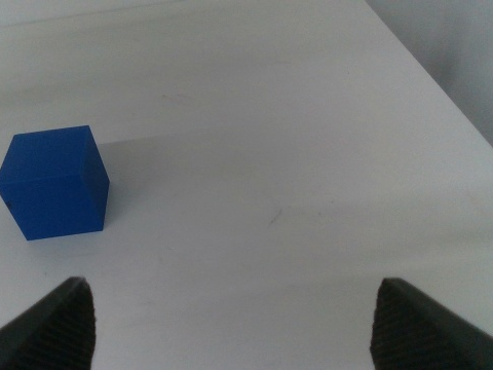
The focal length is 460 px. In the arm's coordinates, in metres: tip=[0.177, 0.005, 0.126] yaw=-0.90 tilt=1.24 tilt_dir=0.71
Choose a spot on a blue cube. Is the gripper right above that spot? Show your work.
Blue cube: at (51, 182)
Spot straight below the gripper: below the picture
Offset right in the picture ≈ -0.110 m
Offset up in the picture ≈ 0.142 m
Picture right, in the arm's axes = (cos(yaw), sin(yaw)) = (cos(-0.90), sin(-0.90)) = (0.622, -0.783)
Picture up, in the arm's axes = (-sin(yaw), cos(yaw)) = (0.783, 0.622)
Move = offset right × picture right + offset up × picture up = -0.110 × (0.622, -0.783) + 0.142 × (0.783, 0.622) = (0.043, 0.174) m
New position = tip + move = (0.177, 0.005) + (0.043, 0.174) = (0.220, 0.179) m
Length of the move = √(0.043² + 0.174²) = 0.179 m
Lined up (within 0.02 m)? 0.179 ≥ 0.02, so no
